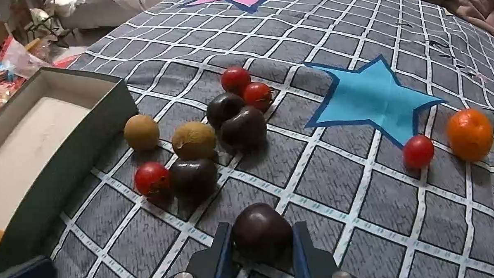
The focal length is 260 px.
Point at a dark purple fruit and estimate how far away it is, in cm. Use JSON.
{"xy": [261, 234], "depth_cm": 11.2}
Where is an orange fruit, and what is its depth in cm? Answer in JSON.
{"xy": [469, 131], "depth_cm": 13.0}
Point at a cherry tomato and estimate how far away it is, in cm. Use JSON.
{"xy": [419, 148], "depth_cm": 13.7}
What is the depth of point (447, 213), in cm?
12.6
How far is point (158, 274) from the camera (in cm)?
12.1
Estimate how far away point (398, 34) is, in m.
0.256
